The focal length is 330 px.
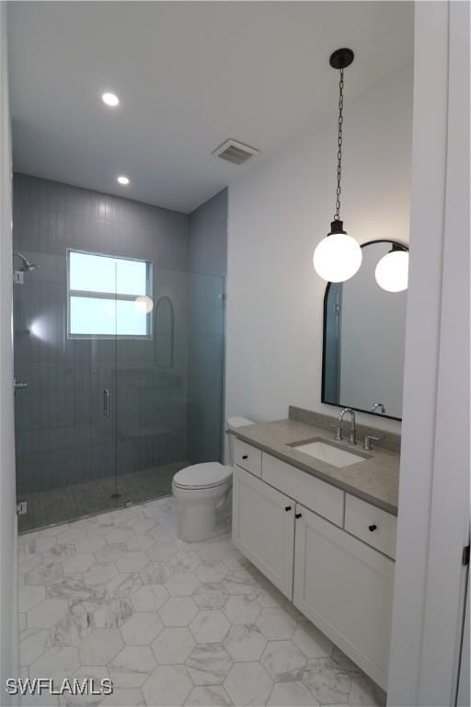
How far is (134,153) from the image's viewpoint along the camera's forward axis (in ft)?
7.95

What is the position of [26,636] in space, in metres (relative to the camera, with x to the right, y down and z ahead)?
(-0.97, 1.31, 1.53)

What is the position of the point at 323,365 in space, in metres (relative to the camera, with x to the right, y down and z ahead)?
(0.56, 0.08, 2.10)

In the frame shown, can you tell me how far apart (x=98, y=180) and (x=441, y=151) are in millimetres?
2784

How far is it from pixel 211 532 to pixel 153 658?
889 millimetres

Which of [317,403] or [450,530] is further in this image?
[317,403]

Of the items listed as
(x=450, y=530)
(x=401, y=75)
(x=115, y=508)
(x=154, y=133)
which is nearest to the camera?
(x=450, y=530)

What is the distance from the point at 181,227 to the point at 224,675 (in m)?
3.52

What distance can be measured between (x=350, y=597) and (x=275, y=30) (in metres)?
2.43

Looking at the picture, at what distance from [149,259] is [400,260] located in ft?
8.05

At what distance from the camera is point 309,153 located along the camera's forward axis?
2.18 m

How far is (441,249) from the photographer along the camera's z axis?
35.5 inches

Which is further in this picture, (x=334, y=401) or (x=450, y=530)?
(x=334, y=401)

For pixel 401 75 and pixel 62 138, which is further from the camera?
pixel 62 138

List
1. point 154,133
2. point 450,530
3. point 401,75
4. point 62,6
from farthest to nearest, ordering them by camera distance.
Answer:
point 154,133 → point 401,75 → point 62,6 → point 450,530

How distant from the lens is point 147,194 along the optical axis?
3135 mm

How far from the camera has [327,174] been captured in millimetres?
2068

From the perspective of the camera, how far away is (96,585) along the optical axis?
6.07 ft

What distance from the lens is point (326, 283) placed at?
2.09 m

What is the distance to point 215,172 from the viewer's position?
8.96 feet

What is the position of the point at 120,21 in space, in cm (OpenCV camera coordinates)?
(-50, -144, 143)

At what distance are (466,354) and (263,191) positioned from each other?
218 centimetres

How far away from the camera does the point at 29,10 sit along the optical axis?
1.38m
